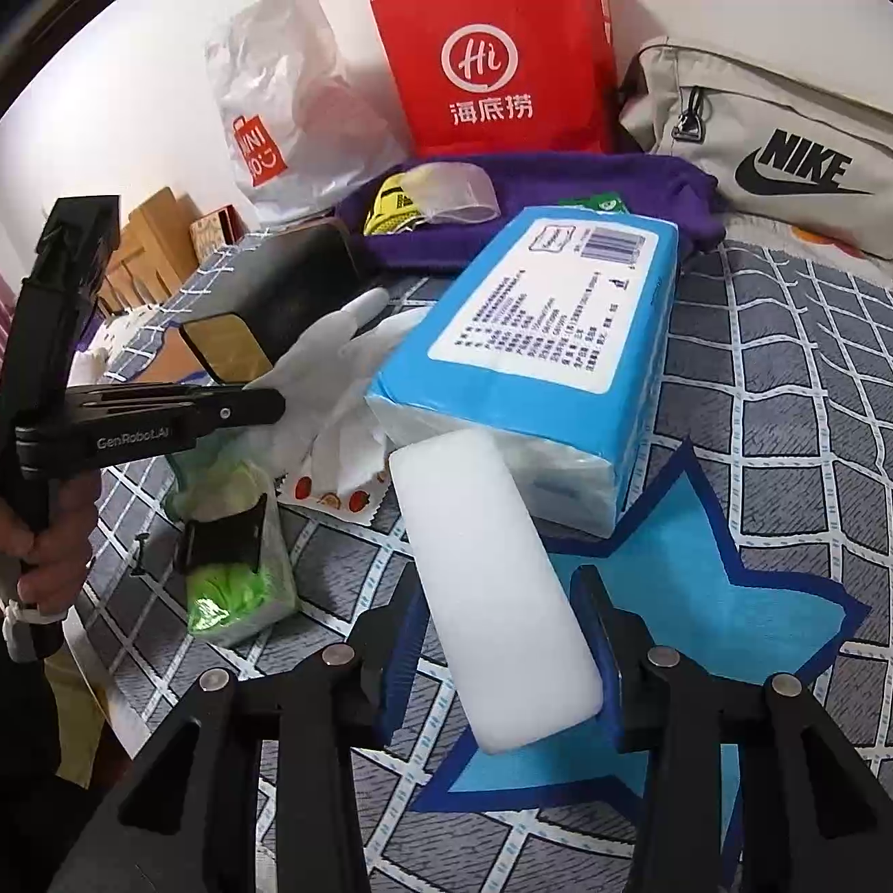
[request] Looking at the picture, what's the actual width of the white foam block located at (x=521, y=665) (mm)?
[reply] 29 mm
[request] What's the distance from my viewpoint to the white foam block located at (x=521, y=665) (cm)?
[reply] 8.0 cm
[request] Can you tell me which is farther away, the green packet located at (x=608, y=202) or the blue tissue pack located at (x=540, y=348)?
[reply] the green packet
